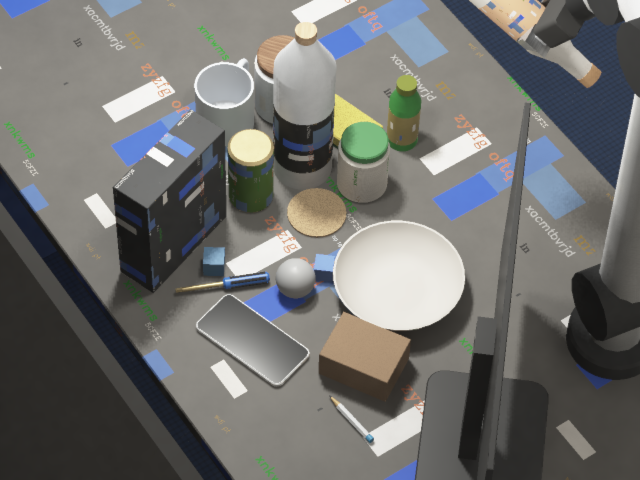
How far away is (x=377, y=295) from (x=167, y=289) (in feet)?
0.98

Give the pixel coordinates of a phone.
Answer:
[252,340]

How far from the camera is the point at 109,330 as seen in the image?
13.549 feet

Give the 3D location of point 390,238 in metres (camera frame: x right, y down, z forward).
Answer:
(0.102, -0.002, 3.203)

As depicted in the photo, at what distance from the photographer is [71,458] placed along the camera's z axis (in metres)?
2.88

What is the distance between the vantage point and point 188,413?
3.05 m

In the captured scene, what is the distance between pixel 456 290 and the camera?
3144 millimetres

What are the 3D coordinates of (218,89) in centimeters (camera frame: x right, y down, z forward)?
(-15.3, -22.6, 333.8)

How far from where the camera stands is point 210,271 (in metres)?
3.17

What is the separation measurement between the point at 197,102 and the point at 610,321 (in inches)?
28.02

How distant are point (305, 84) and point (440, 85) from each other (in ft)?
1.23

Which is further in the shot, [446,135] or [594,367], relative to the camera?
[446,135]

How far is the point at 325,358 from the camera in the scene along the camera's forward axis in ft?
10.02

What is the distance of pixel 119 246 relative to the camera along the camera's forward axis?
3127mm

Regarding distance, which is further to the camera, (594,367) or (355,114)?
(355,114)

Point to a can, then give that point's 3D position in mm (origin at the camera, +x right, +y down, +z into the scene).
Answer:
(250, 170), at (-99, -99, 3159)

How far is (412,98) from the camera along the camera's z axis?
3232 mm

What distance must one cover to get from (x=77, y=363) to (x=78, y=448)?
0.811 feet
